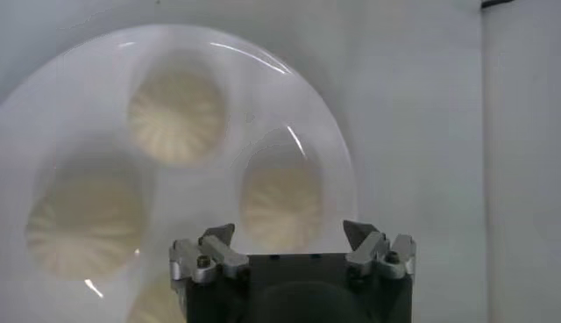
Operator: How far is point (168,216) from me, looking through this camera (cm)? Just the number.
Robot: 26.5
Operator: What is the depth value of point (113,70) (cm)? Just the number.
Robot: 24.2
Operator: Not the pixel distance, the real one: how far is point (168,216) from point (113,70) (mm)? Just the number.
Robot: 134
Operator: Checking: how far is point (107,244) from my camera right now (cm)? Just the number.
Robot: 24.9
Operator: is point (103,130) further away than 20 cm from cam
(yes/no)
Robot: Yes.
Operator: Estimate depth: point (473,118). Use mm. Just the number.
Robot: 362
